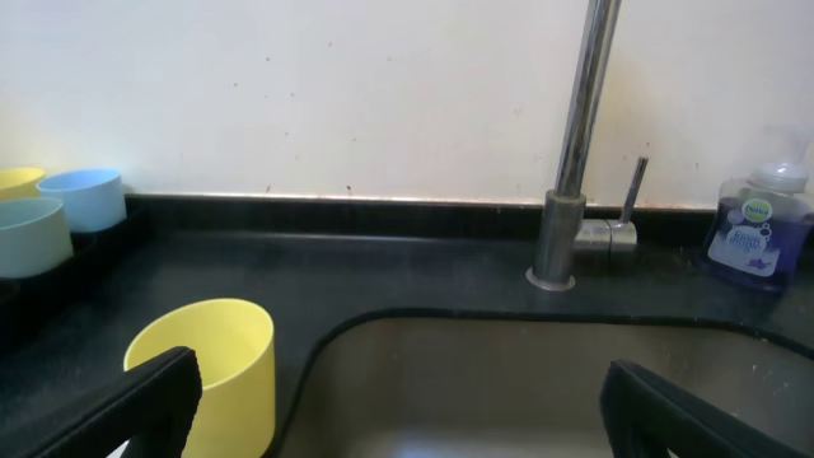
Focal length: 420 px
Q: Robot, is the faucet at <579, 140> under 0.5 meters from your finger tips?
A: Yes.
